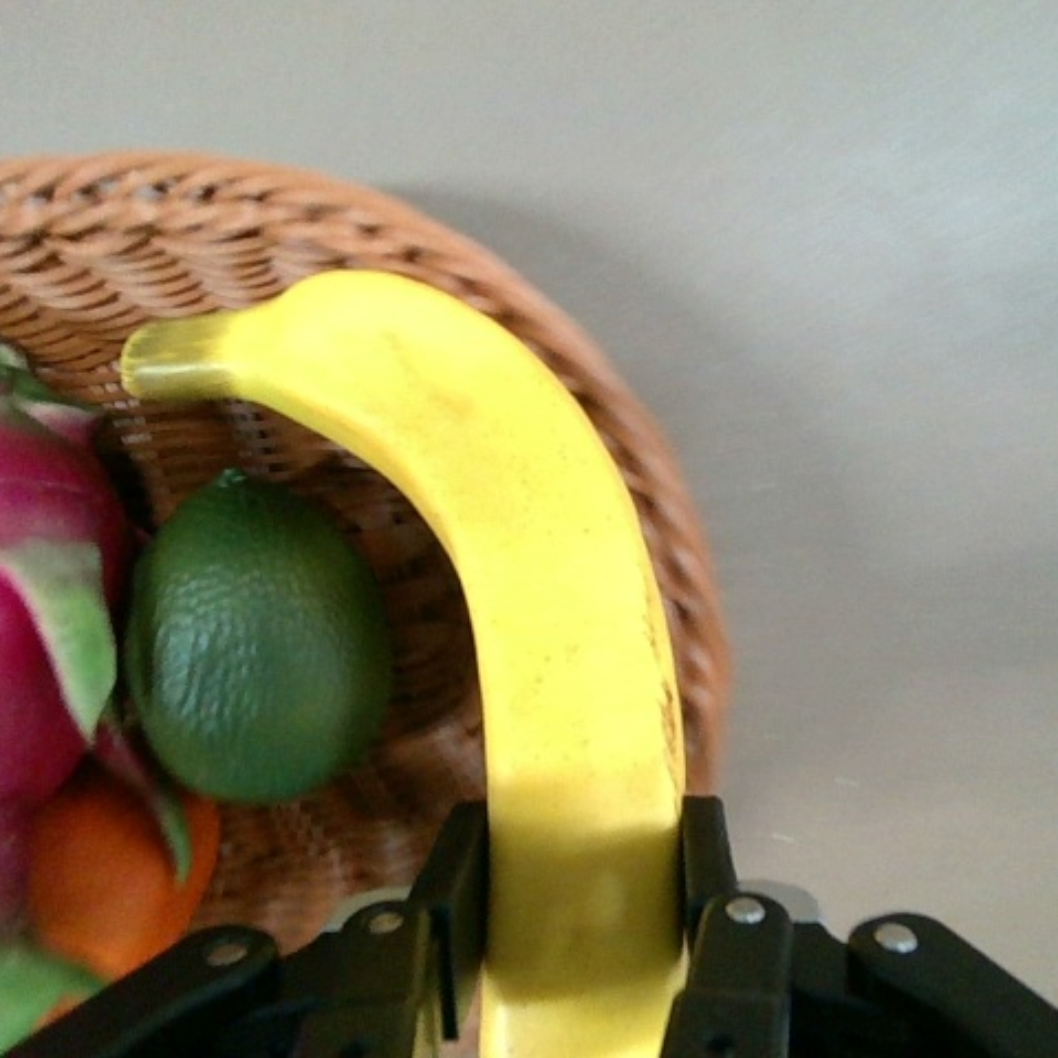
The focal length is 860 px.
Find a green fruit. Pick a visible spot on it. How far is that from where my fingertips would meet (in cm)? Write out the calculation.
Where the fingertips would meet: pixel (586, 843), depth ≈ 16.4 cm
Green fruit: pixel (256, 655), depth ≈ 20.1 cm
Forward = object depth - fingertip depth = 20.1 - 16.4 = 3.7 cm
Right of the fingertips ≈ -8.0 cm
Down from the fingertips ≈ -3.1 cm
Total distance = sqrt(forward^2 + right^2 + down^2) = sqrt(3.7^2 + (-8.0)^2 + (-3.1)^2) = 9.3 cm
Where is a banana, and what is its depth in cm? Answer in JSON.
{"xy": [375, 358], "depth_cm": 15.2}
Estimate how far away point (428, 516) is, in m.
0.151
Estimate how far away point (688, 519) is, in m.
0.197
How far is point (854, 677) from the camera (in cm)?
27.3
